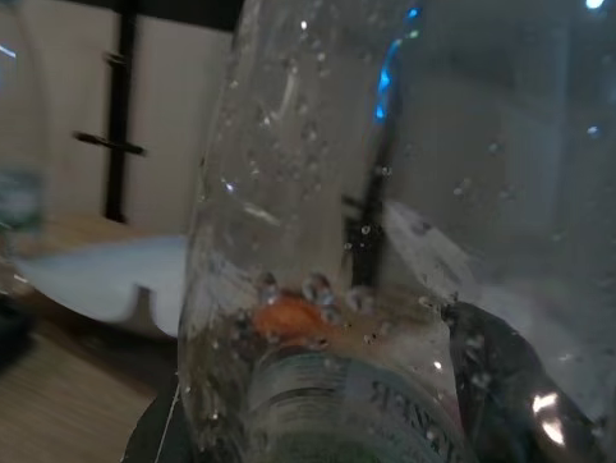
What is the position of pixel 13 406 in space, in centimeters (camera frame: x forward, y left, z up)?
(35.9, 20.5, -12.2)

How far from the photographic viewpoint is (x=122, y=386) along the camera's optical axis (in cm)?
39.7

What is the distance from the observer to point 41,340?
43.5cm

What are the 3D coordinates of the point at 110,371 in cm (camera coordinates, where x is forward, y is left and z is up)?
(41.3, 15.8, -11.2)

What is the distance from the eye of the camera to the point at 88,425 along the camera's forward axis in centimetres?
35.4

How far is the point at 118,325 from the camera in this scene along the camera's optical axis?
407mm

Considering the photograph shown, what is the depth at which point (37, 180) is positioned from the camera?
49.3 cm

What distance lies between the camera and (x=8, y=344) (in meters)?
0.407

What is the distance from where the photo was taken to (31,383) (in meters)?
0.385

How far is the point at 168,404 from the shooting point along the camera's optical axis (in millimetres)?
72

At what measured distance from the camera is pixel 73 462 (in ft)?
1.060

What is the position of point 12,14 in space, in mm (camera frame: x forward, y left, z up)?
(456, 260, 190)

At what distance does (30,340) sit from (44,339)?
0.035 feet
